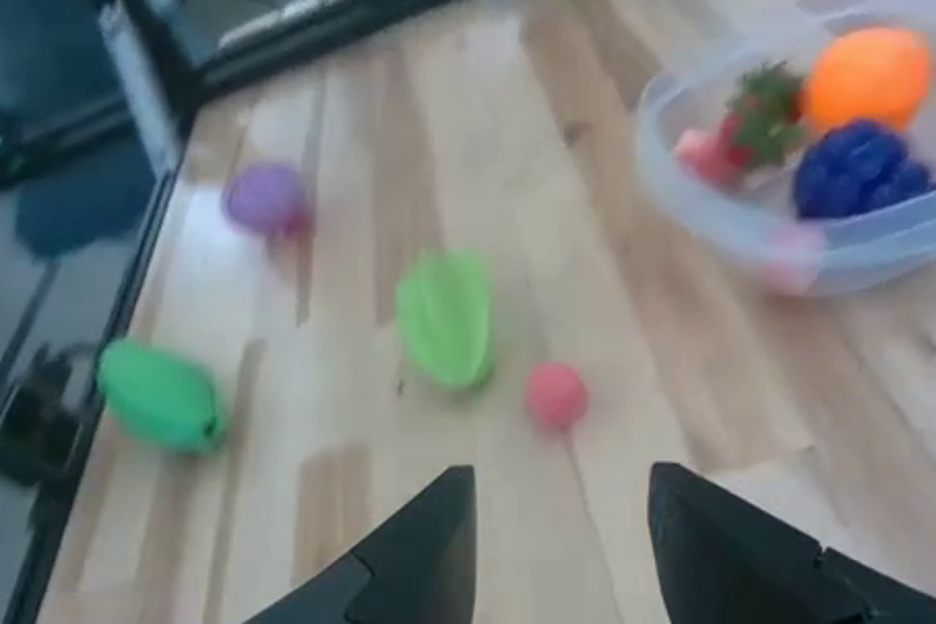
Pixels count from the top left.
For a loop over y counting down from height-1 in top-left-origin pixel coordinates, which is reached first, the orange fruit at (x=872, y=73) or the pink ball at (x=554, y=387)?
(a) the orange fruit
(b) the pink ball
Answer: (b) the pink ball
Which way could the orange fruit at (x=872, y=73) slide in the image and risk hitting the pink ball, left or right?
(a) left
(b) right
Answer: (a) left
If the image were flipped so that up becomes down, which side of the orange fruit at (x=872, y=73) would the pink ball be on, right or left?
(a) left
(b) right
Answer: (a) left
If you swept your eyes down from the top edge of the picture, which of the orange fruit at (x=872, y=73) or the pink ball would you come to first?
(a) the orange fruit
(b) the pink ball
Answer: (a) the orange fruit
